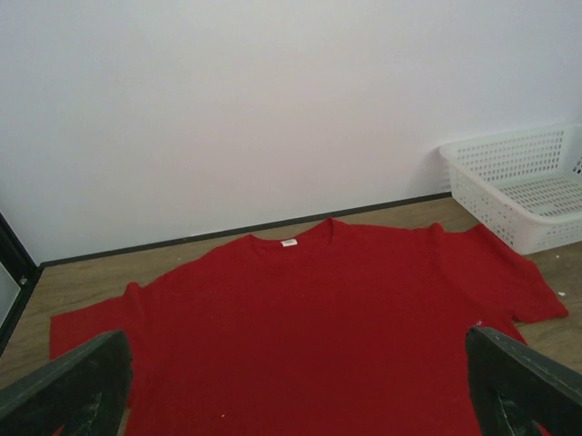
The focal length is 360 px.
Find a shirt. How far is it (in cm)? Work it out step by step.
Pixel: (330, 333)
Opposite edges: (51, 327), (515, 327)
Apparent size = 515 - 51 = 464 px
Physical size ≈ 64.5 cm
Distance = focal length * physical size / apparent size = 360 * 64.5 / 464 = 50.0 cm
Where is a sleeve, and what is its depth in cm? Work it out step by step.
Pixel: (477, 263)
Opposite edges: (431, 227), (550, 317)
Apparent size = sqrt((550 - 431)^2 + (317 - 227)^2) = 149 px
Physical size ≈ 21.8 cm
Distance = focal length * physical size / apparent size = 360 * 21.8 / 149 = 52.7 cm
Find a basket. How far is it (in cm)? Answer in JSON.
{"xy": [518, 179], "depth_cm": 75.1}
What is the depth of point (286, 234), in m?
0.662
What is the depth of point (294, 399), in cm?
41.1
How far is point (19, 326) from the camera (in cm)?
51.8
